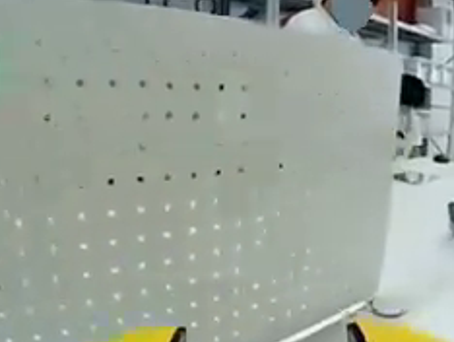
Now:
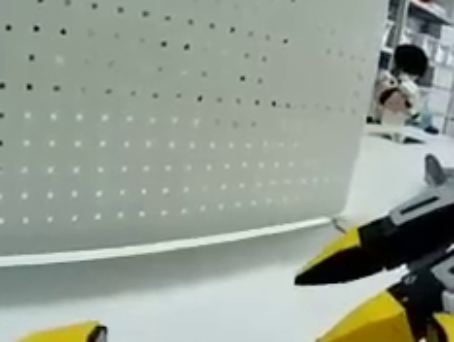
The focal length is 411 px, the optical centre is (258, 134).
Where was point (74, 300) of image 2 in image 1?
out of view
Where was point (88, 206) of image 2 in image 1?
hidden
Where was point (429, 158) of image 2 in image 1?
[453, 205]
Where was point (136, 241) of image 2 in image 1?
out of view
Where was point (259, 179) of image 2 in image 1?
[283, 280]
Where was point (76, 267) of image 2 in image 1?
out of view
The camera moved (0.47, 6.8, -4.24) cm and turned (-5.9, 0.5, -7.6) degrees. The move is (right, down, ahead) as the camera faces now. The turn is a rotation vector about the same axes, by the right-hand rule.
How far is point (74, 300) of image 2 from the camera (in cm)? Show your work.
Match in image 1: out of view, so can't triangulate
Depth by eye ≈ 32.4 cm
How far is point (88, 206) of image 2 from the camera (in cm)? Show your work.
Match in image 1: hidden, so can't triangulate
Depth by eye ≈ 38.5 cm
